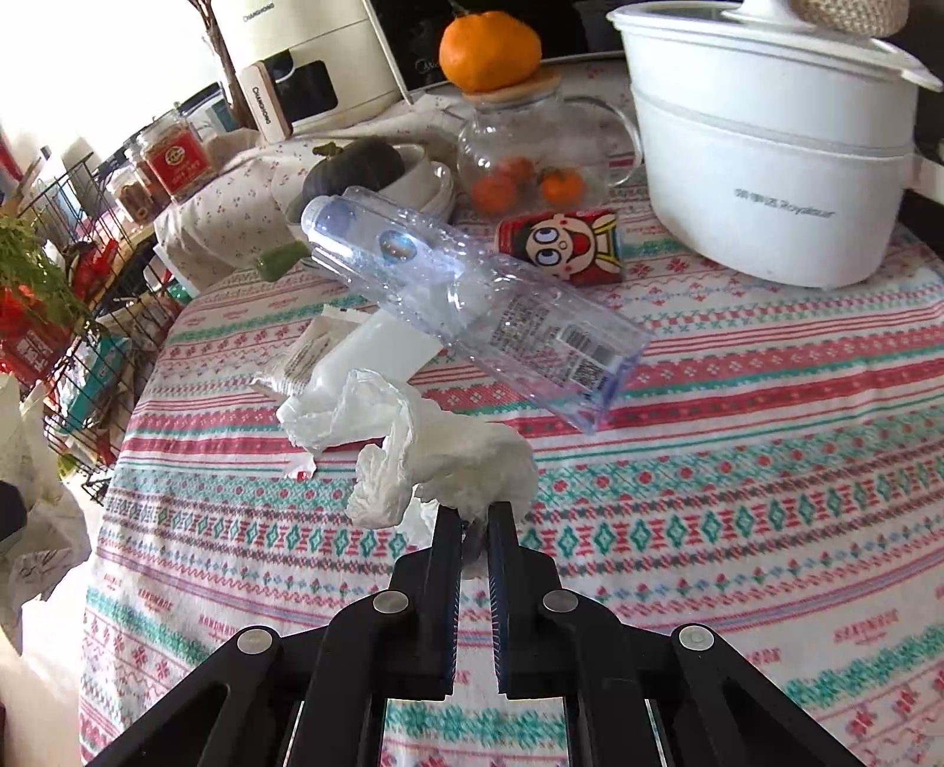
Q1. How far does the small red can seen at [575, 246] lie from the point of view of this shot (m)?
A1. 0.274 m

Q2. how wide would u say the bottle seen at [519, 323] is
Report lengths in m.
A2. 0.052 m

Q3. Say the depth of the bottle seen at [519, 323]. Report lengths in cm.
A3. 20.3 cm

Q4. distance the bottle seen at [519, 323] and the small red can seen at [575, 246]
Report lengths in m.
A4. 0.107 m

